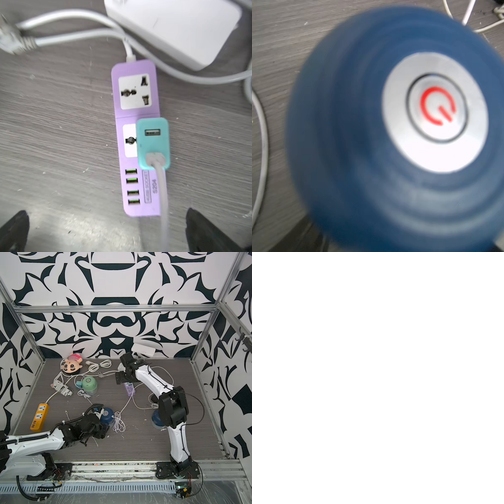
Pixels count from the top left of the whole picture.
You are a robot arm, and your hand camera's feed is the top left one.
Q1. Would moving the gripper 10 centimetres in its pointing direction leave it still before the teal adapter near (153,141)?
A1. no

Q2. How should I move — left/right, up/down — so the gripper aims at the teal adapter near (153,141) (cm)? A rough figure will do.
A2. 4 centimetres to the right; 1 centimetre up

